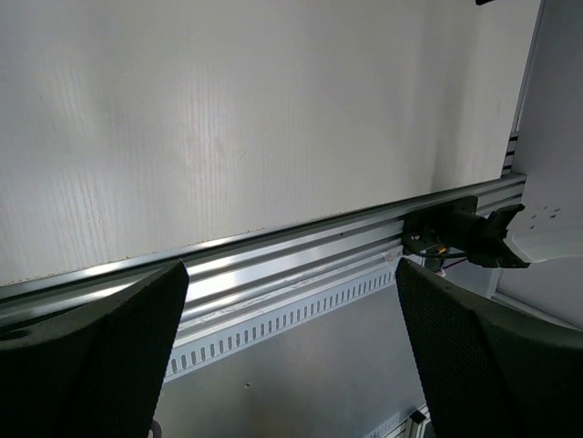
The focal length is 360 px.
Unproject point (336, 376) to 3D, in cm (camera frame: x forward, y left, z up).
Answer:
(57.0, -6.7, -24.8)

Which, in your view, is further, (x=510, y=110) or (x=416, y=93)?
(x=510, y=110)

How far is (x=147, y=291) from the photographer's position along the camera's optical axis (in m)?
0.110

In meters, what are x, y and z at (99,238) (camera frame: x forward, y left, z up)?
(0.300, 0.165, -0.014)

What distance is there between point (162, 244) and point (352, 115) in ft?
0.858

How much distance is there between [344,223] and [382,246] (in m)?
0.096

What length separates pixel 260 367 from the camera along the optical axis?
46.2cm

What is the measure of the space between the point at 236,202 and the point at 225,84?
4.49 inches

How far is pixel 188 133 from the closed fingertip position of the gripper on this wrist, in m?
0.215

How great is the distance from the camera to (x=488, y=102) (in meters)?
0.599

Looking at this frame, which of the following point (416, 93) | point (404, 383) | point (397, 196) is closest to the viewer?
point (416, 93)

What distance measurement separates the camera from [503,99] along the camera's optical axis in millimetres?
625

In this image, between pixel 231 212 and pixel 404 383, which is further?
pixel 404 383

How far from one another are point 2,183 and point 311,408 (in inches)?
19.77

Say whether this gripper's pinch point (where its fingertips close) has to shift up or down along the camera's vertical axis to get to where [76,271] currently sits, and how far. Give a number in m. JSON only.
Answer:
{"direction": "down", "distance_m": 0.024}

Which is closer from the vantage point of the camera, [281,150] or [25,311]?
[25,311]

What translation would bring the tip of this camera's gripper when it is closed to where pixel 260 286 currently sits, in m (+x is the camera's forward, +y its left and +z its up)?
(0.272, 0.038, -0.058)

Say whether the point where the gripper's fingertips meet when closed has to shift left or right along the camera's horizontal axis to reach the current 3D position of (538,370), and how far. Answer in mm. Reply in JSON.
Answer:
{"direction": "right", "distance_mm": 44}

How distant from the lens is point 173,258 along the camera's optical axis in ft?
1.147

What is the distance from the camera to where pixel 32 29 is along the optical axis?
23.5 cm

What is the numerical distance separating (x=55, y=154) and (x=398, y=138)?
399 mm

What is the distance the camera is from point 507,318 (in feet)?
0.270

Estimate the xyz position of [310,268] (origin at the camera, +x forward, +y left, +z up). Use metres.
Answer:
(0.461, -0.020, -0.060)

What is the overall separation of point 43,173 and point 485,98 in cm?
62.6

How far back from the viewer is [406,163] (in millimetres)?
516

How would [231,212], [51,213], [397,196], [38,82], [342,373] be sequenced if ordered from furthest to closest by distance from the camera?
[342,373], [397,196], [231,212], [51,213], [38,82]

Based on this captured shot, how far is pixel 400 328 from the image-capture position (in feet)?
2.114
